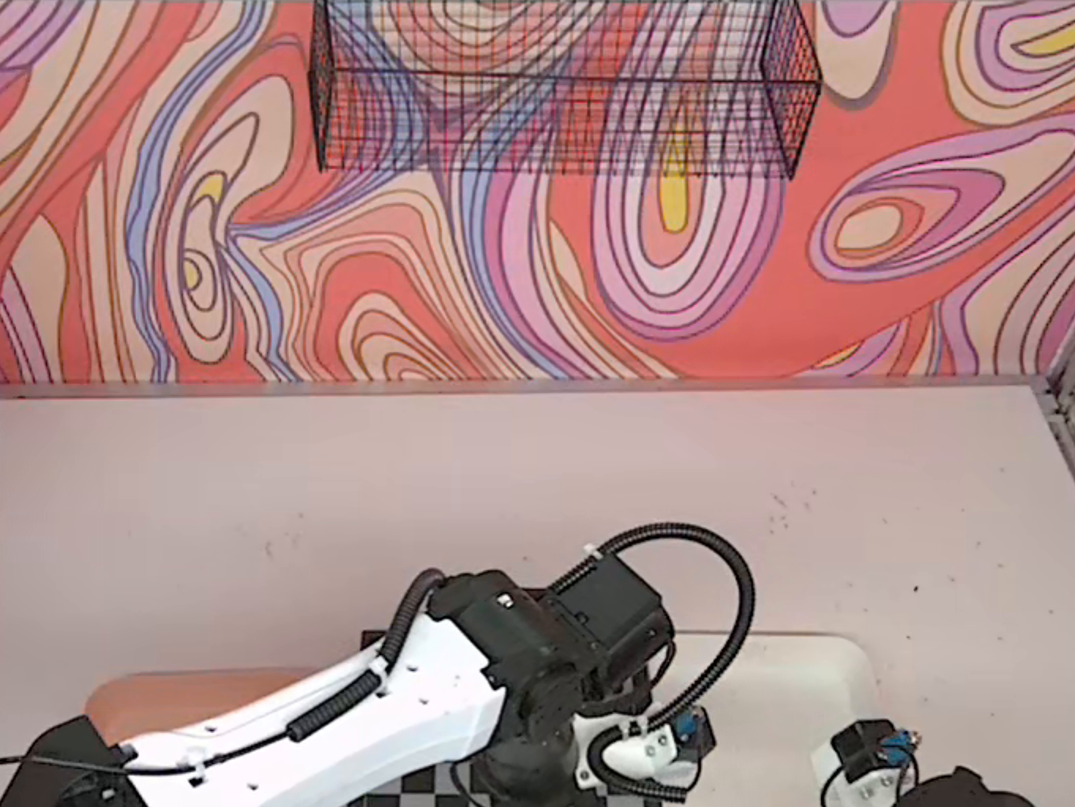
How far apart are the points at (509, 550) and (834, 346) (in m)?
0.45
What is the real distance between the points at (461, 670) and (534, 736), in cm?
7.9
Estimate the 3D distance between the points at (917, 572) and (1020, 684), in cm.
13.8
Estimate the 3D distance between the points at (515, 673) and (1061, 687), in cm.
67.9
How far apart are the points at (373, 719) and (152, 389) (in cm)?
83.1
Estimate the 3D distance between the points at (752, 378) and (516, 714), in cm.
79.2
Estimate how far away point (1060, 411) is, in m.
1.28
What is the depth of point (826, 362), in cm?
127.2
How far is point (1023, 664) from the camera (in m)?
1.03
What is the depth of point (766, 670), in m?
1.01
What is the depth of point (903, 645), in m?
1.04
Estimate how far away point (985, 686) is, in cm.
101.3
